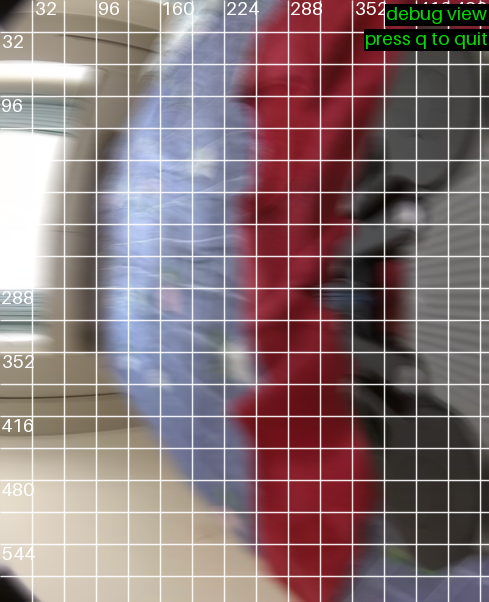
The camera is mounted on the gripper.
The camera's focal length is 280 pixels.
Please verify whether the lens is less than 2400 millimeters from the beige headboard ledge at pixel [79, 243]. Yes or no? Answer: yes
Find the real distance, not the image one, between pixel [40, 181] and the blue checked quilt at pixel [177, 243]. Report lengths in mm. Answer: roughly 1913 millimeters
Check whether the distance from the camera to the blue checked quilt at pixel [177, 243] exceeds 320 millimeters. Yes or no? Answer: yes
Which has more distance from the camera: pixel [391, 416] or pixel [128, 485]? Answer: pixel [128, 485]
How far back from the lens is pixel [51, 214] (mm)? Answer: roughly 1183 millimeters
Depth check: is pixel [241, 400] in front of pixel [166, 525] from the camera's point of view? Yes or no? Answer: yes
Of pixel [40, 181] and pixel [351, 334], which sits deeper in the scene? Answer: pixel [40, 181]
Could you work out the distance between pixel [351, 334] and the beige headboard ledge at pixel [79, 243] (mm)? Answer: roughly 1641 millimeters
